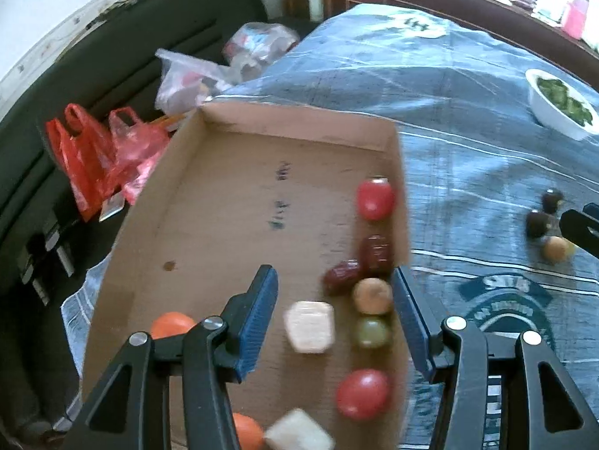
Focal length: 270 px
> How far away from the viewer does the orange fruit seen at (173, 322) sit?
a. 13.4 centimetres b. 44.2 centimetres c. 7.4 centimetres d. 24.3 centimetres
a
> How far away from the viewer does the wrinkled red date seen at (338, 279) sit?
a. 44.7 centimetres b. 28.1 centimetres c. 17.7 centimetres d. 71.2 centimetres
c
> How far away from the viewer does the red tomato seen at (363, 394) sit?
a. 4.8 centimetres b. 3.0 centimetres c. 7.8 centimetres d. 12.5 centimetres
d
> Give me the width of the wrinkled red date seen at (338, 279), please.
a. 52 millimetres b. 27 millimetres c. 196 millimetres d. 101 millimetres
b
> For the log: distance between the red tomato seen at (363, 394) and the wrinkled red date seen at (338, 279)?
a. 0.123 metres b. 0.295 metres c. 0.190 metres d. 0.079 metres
d
